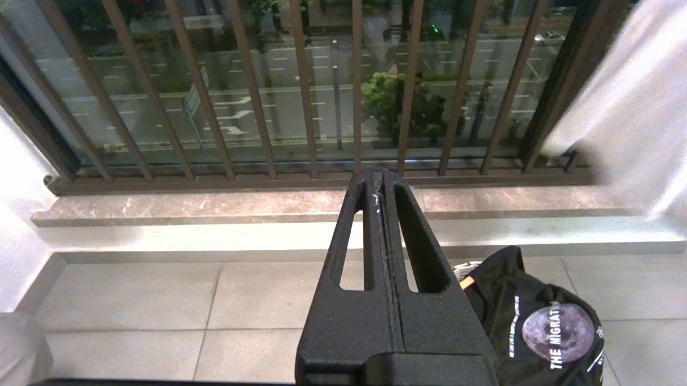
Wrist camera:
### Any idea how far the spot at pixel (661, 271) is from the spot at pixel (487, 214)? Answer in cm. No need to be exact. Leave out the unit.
67

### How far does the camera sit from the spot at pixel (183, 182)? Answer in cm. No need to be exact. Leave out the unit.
112

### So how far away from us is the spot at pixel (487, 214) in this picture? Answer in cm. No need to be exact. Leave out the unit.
109

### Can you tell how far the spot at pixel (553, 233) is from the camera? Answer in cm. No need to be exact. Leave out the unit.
119

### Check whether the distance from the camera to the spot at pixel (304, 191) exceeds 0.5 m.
Yes.

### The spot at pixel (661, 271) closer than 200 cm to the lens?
Yes.

